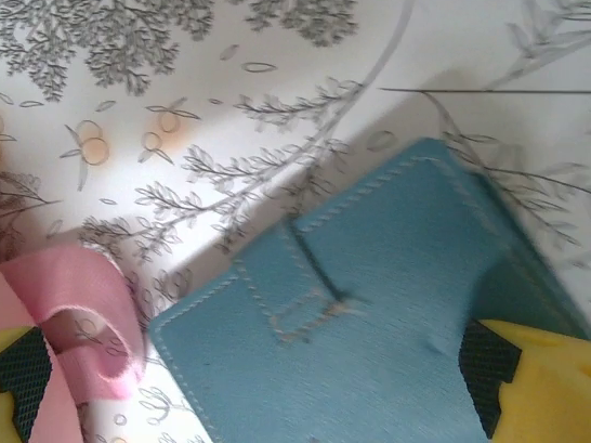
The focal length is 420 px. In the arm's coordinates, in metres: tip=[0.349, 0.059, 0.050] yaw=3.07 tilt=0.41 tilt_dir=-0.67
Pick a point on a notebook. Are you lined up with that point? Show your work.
Notebook: at (365, 324)
Spot straight below the gripper: (280, 299)
Offset right in the picture ≈ 0.022 m
Offset up in the picture ≈ -0.003 m
Picture right, in the arm's axes = (cos(yaw), sin(yaw)) = (cos(3.07), sin(3.07)) = (-0.997, 0.072)
Picture up, in the arm's axes = (-sin(yaw), cos(yaw)) = (-0.072, -0.997)
Move = offset right × picture right + offset up × picture up = 0.022 × (-0.997, 0.072) + (-0.003) × (-0.072, -0.997) = (-0.022, 0.005) m
New position = tip + move = (0.349, 0.059) + (-0.022, 0.005) = (0.327, 0.064) m
Length of the move = √((-0.022)² + 0.005²) = 0.023 m
Lined up (within 0.02 m)? 0.023 ≥ 0.02, so no
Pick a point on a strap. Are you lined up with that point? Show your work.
Strap: at (78, 351)
Spot straight below the gripper: (280, 299)
Offset right in the picture ≈ -0.087 m
Offset up in the picture ≈ -0.043 m
Picture right, in the arm's axes = (cos(yaw), sin(yaw)) = (cos(3.07), sin(3.07)) = (-0.997, 0.072)
Picture up, in the arm's axes = (-sin(yaw), cos(yaw)) = (-0.072, -0.997)
Move = offset right × picture right + offset up × picture up = -0.087 × (-0.997, 0.072) + (-0.043) × (-0.072, -0.997) = (0.090, 0.037) m
New position = tip + move = (0.349, 0.059) + (0.090, 0.037) = (0.439, 0.096) m
Length of the move = √(0.090² + 0.037²) = 0.097 m
Lined up (within 0.02 m)? 0.097 ≥ 0.02, so no
